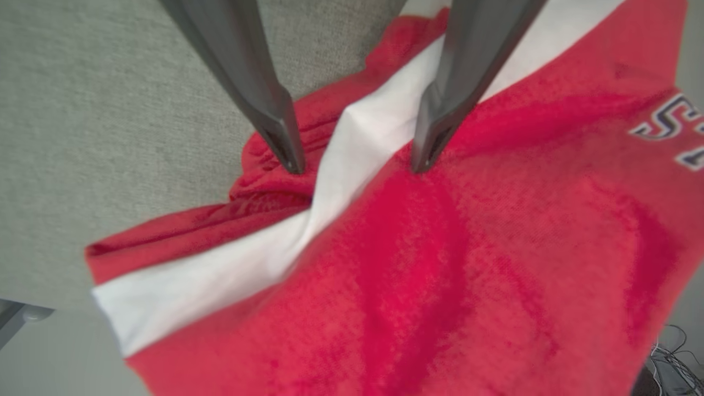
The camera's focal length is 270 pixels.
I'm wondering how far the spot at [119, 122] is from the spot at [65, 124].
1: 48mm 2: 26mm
2

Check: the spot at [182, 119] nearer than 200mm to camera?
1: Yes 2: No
1

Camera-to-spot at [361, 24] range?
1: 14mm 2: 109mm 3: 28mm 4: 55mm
2

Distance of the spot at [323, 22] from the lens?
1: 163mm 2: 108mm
2

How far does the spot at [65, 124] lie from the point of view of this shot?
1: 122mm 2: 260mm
1

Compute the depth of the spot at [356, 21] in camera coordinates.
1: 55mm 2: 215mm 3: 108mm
3

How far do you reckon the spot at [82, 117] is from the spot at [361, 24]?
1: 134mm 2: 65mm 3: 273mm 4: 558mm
1

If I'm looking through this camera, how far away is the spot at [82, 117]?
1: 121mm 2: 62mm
1

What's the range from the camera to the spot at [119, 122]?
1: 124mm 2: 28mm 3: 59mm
1

